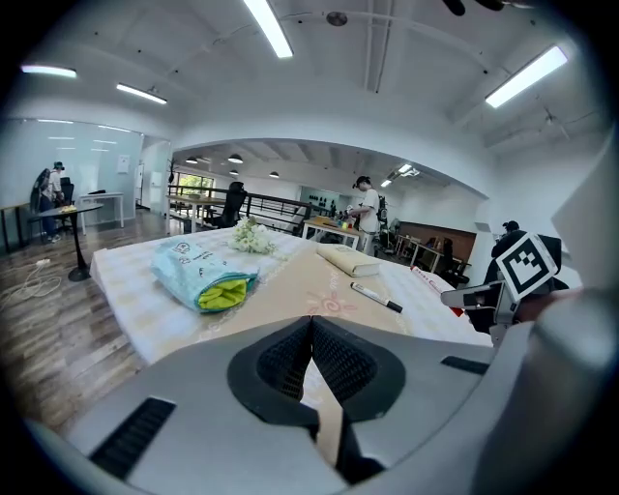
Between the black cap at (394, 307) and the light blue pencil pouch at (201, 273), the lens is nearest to the light blue pencil pouch.
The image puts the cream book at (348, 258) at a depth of 0.50 m.
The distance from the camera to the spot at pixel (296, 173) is 4.99 m.
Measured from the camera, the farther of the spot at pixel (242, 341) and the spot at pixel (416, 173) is the spot at pixel (416, 173).
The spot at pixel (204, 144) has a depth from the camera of 3.01 m.
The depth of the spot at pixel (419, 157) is 2.09 m.
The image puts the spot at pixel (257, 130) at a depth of 2.62 m.
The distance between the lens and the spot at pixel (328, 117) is 2.29 m.
